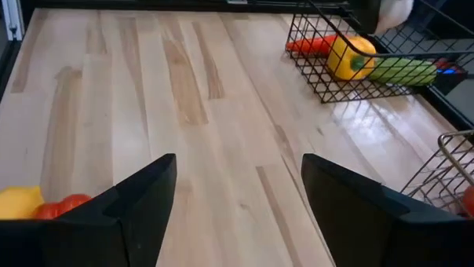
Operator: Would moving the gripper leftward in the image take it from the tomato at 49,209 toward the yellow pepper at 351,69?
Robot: No
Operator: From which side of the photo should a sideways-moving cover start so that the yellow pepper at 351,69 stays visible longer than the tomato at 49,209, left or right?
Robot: Left
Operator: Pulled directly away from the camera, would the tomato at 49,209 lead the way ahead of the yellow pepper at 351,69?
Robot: No
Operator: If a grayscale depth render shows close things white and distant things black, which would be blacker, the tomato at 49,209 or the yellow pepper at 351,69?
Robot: The yellow pepper
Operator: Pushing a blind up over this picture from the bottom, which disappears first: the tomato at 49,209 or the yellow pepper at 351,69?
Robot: The tomato
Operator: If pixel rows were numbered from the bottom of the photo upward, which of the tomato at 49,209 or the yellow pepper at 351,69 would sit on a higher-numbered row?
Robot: The yellow pepper
